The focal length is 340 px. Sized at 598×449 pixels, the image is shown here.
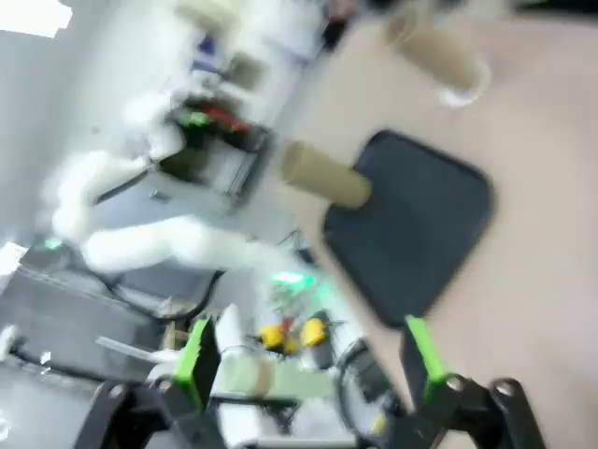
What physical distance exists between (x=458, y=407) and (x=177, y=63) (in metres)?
4.246

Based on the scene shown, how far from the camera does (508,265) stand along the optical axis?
340 millimetres

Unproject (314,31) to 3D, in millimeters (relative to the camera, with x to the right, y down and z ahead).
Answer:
(163, -2572, 3724)

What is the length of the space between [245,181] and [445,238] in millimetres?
4059

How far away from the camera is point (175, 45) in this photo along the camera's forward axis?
131.37 inches

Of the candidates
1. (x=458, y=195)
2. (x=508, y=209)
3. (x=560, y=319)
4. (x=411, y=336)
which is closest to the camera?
(x=411, y=336)

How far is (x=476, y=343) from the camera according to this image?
345 millimetres

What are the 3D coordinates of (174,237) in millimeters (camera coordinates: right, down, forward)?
(-326, 4, 826)

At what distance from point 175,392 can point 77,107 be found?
4.504m

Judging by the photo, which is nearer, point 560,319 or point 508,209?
point 560,319

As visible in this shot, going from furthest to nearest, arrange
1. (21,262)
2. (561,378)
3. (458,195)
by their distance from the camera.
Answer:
1. (21,262)
2. (458,195)
3. (561,378)

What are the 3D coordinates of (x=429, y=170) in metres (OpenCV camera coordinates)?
(0.200, -0.101, 0.496)

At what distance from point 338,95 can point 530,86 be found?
1.865 ft

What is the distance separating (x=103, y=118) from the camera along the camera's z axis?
11.377 feet

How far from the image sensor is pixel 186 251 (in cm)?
82.0

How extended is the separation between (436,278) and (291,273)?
1.863 feet

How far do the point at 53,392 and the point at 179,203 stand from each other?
103.65 inches

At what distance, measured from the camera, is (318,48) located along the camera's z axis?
11.915 ft

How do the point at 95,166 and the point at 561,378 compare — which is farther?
the point at 95,166

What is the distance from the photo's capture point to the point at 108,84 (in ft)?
10.852

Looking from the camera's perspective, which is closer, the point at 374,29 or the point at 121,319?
the point at 374,29

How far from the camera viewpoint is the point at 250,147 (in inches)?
157.91

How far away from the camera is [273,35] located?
358.6 centimetres
